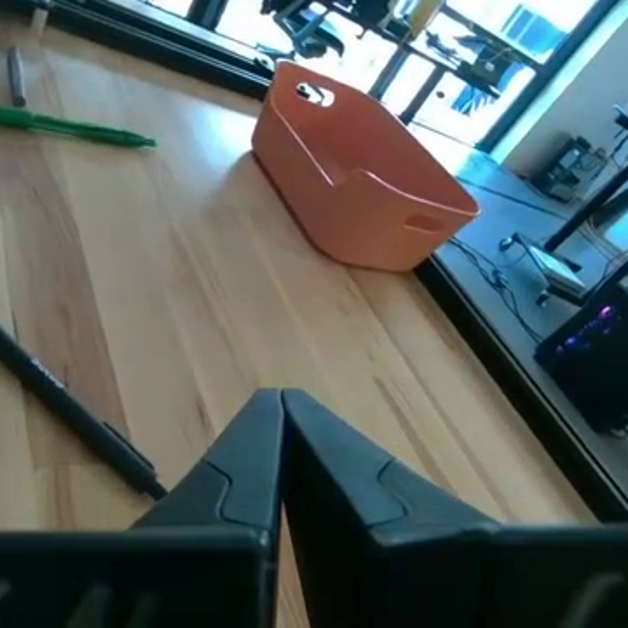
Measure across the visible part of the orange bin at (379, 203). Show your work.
True span ≈ 20.4 cm
Edge pixels: (270, 91), (426, 255)
Span in the image = sqrt((426 - 270)^2 + (255 - 91)^2) = 226 px
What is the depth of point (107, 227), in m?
0.341
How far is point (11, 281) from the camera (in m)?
0.275
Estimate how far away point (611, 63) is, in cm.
461.3
